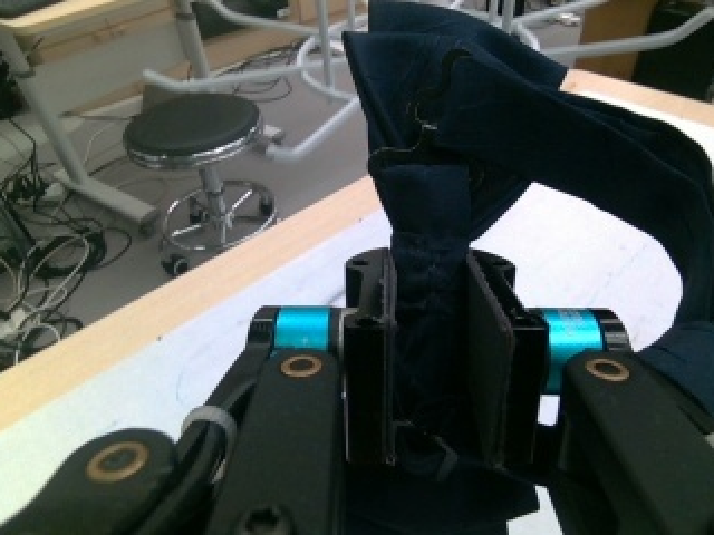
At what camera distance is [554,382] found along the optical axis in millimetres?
76

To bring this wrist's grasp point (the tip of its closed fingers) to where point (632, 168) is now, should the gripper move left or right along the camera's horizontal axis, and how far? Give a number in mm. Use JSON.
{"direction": "right", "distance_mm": 34}

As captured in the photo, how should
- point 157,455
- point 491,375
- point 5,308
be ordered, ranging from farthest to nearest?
point 5,308 > point 491,375 > point 157,455

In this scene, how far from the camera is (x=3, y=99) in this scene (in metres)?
2.202

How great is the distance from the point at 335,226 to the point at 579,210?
229mm

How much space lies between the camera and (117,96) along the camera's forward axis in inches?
90.92

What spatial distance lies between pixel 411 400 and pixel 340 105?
2.194 metres

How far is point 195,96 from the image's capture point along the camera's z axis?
4.064ft

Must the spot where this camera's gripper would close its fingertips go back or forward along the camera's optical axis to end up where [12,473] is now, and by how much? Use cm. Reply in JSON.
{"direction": "forward", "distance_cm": 18.4}

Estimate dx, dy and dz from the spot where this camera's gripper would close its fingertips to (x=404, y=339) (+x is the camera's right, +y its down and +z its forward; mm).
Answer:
(-6, 6, -21)

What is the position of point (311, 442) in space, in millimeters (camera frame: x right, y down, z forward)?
(-5, 20, 55)

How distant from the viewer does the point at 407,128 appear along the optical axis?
0.083 metres

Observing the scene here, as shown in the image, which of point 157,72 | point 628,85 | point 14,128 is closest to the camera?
point 628,85

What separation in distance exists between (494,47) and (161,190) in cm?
178.6

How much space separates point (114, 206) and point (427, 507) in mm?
1684

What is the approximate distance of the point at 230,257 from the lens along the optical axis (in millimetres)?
458

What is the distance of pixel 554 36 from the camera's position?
2654 millimetres

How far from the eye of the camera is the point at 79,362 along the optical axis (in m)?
0.377

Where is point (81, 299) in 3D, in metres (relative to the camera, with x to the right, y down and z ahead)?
(-0.748, 0.088, 1.349)

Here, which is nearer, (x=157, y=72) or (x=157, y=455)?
(x=157, y=455)

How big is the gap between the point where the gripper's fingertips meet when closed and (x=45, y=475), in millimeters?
292

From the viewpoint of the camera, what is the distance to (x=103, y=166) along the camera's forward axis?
73.62 inches

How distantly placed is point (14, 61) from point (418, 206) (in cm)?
171.7

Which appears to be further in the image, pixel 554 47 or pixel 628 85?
pixel 554 47

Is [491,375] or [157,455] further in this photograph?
[491,375]

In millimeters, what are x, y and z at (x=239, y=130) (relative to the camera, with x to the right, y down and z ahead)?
(-261, -307, 1098)

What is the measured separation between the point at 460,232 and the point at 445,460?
40mm
